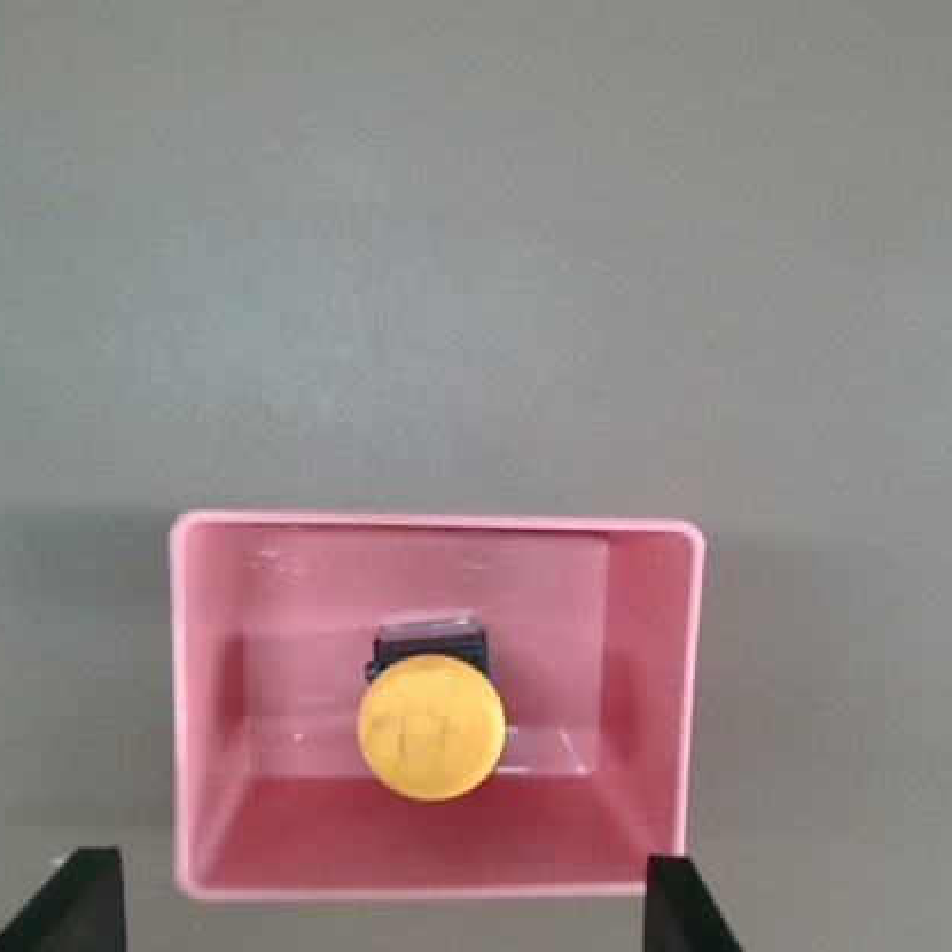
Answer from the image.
What vertical jog, in the gripper frame, puts the fingertips in line with the button at (430, 728)? Use a full sentence. For the arm to point straight at the button at (430, 728), its up/down shift in the gripper's own frame is 0.6 centimetres up.
Teleop check — nudging the hand 23 centimetres forward, would it still be short of the bin at (434, 870)? Yes or no? no
By how much, and which way, is the button at (430, 728) off to the side of the gripper? Use a full sentence. The left/right gap between the gripper fingers and the button at (430, 728) measures 0.6 centimetres right.
side-to-side offset of the bin at (434, 870) from fingertips
Use a full sentence. The sideways correction needed to align the end effector with the bin at (434, 870) is 0.7 centimetres right.
